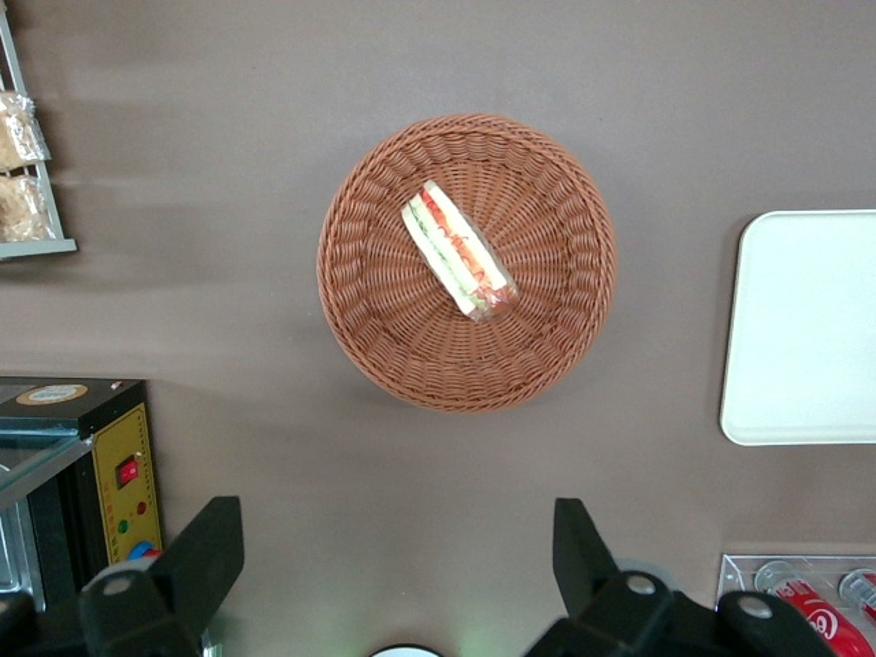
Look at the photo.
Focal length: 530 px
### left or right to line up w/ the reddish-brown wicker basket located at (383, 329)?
left

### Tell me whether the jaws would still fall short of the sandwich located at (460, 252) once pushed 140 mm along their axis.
yes

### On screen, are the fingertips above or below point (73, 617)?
above

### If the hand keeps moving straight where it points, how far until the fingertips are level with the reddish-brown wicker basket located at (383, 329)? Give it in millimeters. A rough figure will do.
421 mm

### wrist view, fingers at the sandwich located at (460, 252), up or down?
up

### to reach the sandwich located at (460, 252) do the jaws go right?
yes

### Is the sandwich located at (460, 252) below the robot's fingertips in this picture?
no

